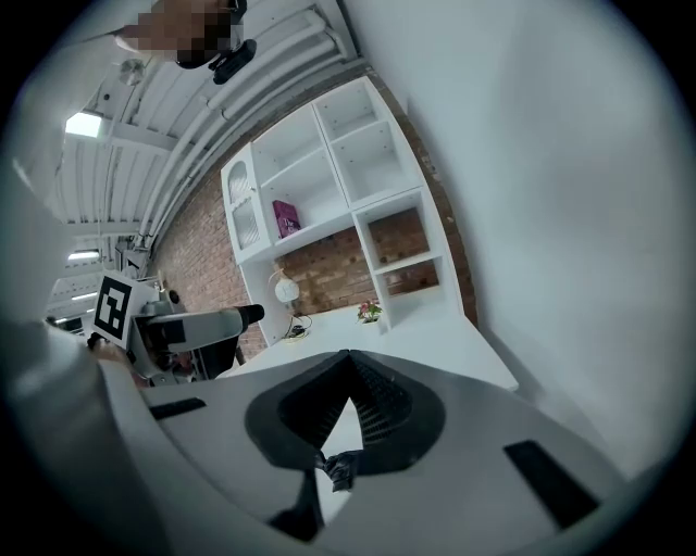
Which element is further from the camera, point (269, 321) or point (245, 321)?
point (269, 321)

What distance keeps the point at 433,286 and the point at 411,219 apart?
0.395 metres

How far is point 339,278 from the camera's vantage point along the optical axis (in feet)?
3.392

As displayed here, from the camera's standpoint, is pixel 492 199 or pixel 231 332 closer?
pixel 231 332

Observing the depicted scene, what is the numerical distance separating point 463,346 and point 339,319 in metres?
0.697

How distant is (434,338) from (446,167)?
769 mm

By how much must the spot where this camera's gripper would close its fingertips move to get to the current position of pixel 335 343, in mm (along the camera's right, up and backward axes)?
(-52, -281, -600)

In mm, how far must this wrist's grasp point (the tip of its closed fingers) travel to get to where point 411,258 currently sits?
622

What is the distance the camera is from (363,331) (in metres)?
0.736

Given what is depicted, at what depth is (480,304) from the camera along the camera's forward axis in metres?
0.741

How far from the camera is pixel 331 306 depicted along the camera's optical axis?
107.9 centimetres

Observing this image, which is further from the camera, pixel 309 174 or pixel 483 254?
pixel 309 174

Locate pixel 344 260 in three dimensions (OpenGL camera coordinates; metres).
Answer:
(-0.026, 0.066, -1.009)

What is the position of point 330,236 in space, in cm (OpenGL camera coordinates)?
(-11.5, 21.8, -101.4)

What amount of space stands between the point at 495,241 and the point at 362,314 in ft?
1.934

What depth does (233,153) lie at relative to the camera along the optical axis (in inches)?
47.38

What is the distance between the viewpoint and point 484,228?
51.9 cm

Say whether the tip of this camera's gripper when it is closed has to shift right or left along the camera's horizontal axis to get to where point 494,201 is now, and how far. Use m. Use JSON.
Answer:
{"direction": "right", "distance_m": 0.478}

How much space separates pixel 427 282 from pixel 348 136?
84.1 cm

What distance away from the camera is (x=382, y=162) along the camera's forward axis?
0.772 meters

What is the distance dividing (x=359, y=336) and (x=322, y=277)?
0.493 meters

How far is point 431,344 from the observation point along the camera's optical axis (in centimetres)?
45.7

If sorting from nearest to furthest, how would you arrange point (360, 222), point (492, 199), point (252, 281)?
1. point (492, 199)
2. point (360, 222)
3. point (252, 281)

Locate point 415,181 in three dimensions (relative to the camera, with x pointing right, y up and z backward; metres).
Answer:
(0.251, 0.330, -0.539)

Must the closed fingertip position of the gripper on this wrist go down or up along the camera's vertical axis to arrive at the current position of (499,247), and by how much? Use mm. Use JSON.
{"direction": "up", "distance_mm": 136}

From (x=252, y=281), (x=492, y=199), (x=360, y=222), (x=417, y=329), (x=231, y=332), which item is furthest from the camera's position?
(x=252, y=281)

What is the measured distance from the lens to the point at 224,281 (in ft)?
4.620
